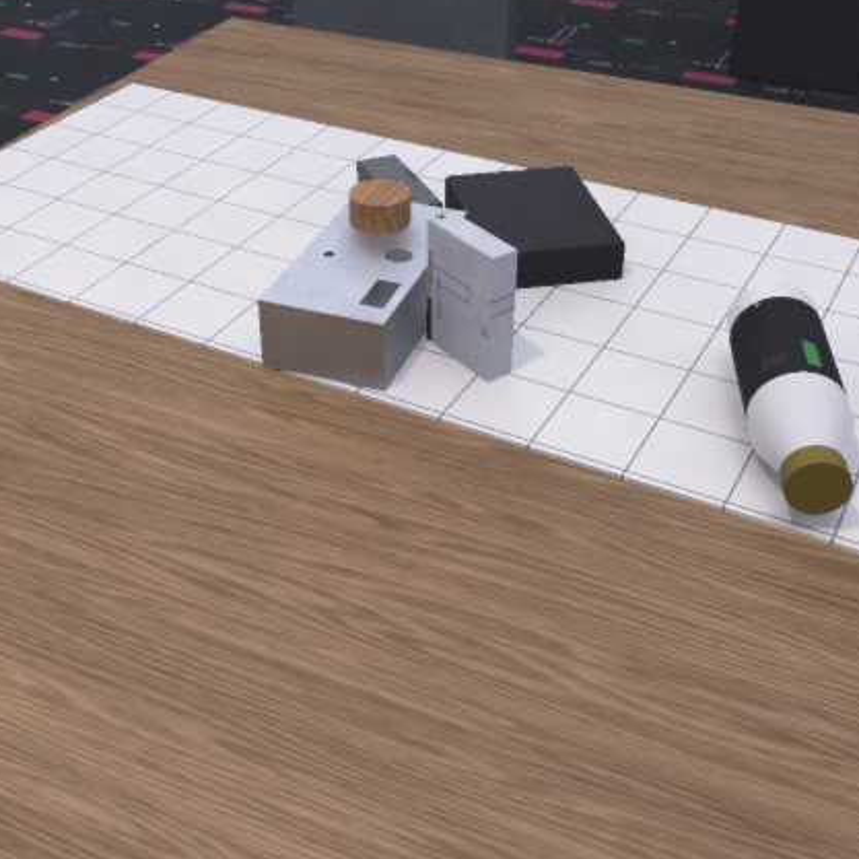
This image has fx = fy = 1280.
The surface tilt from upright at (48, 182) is 90 deg.
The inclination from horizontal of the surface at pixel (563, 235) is 0 deg.
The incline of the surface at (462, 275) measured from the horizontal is 90 deg.
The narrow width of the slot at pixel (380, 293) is 1.4 cm.
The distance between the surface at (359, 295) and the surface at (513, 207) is 16.9 cm.
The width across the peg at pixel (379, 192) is 3.6 cm.
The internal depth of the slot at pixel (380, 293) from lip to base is 1.2 cm.
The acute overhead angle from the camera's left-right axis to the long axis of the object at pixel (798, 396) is 85 deg.
